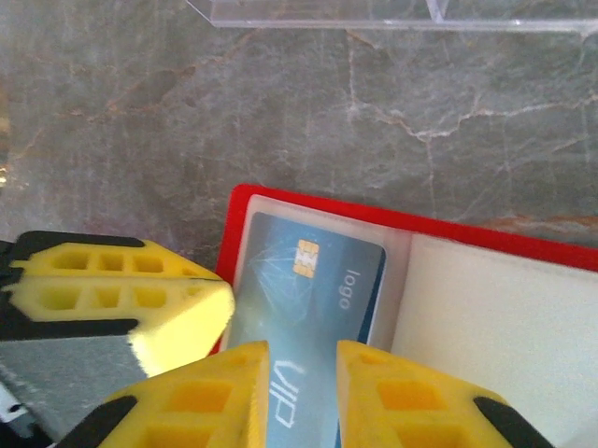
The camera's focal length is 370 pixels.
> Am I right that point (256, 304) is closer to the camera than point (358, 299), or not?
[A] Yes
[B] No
[B]
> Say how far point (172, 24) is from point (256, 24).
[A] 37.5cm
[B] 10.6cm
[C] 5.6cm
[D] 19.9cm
[C]
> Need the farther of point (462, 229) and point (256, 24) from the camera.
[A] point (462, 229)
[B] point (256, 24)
[B]
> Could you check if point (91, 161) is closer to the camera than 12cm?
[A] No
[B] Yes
[A]
